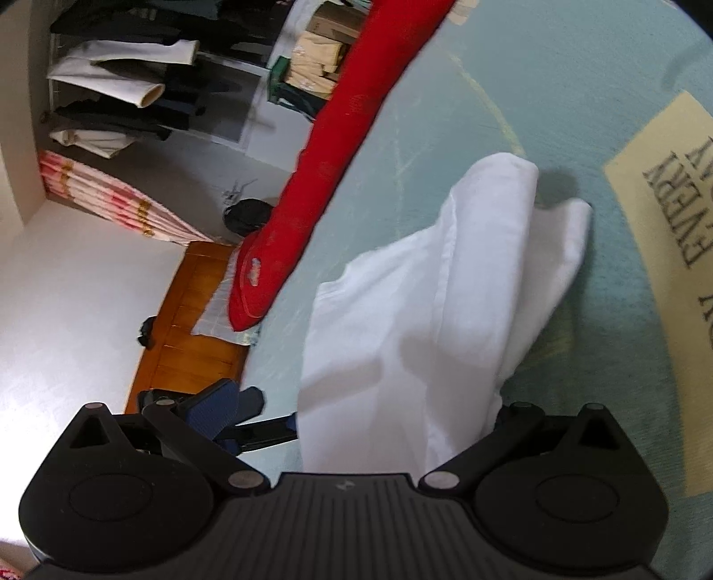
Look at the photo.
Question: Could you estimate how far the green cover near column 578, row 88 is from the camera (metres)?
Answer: 0.137 m

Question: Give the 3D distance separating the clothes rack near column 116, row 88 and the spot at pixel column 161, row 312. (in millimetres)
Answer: 1225 mm

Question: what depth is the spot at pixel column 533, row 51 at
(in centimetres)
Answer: 18.1 cm

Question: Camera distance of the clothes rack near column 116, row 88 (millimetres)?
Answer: 1016 mm

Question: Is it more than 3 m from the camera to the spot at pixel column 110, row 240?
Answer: no

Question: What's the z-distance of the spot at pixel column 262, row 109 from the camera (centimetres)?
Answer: 195.1 cm

